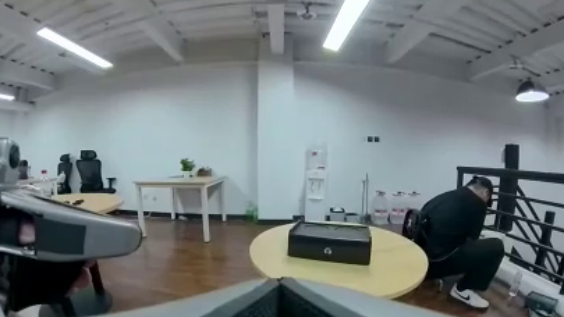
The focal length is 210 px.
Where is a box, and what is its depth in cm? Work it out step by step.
Location: (311, 239)
Edge pixels: (288, 237), (371, 246)
Span in the image = √((371 − 288)² + (246 − 237)²) = 83 px
Physical span ≈ 23.8 cm
Depth = focal length × physical span / span in the image = 210 × 23.8 / 83 = 60.2 cm
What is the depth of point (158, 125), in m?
3.273
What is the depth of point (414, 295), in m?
1.384
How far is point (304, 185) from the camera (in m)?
3.266
